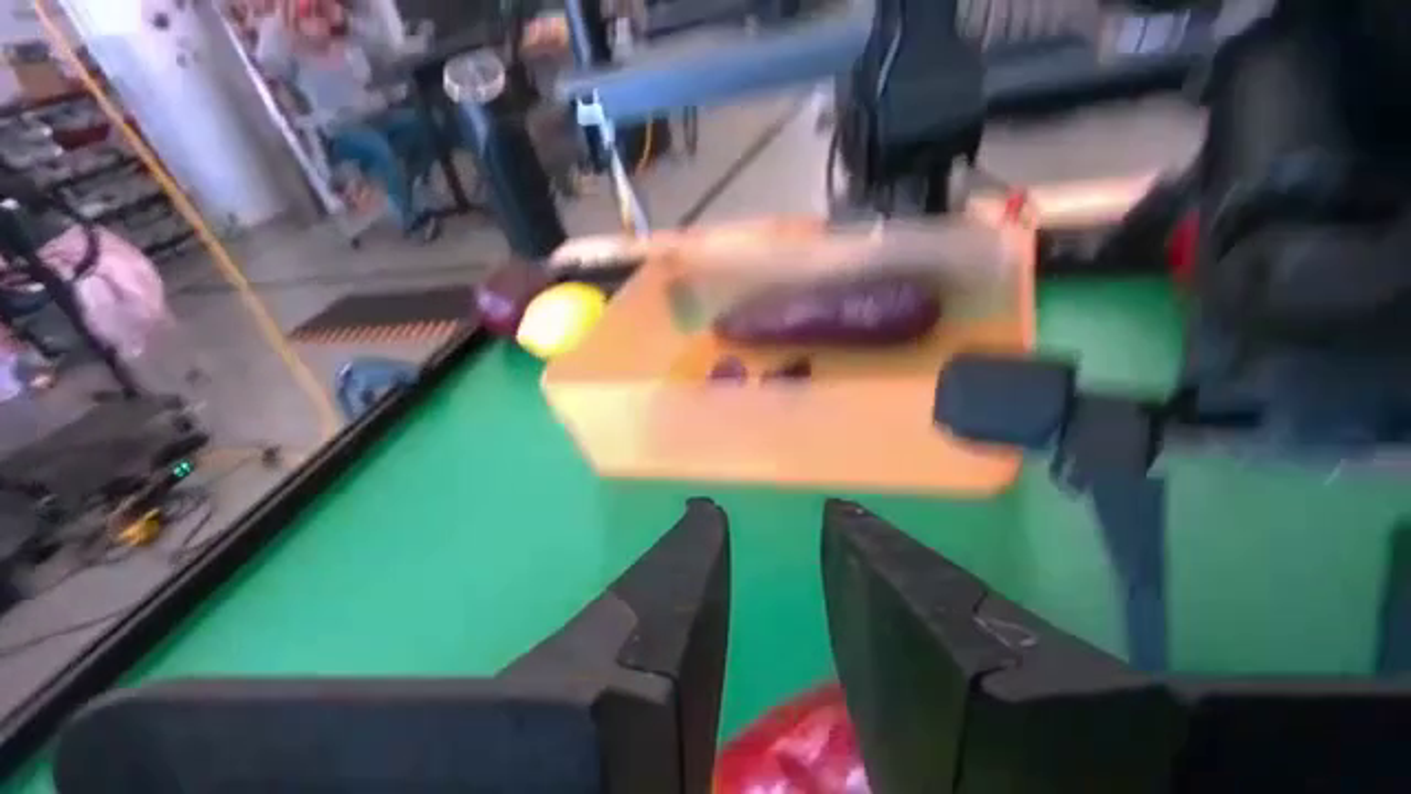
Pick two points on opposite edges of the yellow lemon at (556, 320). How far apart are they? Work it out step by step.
Real span ≈ 7.2 cm
Edge pixels: (528, 349), (592, 285)
Span in the image = √((592 − 528)² + (349 − 285)²) = 91 px
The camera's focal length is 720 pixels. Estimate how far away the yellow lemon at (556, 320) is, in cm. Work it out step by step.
Distance = focal length × real span ÷ span in the image = 720 × 7.2 ÷ 91 = 57.0 cm
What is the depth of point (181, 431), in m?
2.854
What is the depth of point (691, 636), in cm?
6.5
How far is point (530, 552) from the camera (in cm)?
38.0
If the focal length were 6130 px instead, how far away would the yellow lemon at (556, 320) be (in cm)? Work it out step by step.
Distance = focal length × real span ÷ span in the image = 6130 × 7.2 ÷ 91 = 485.0 cm
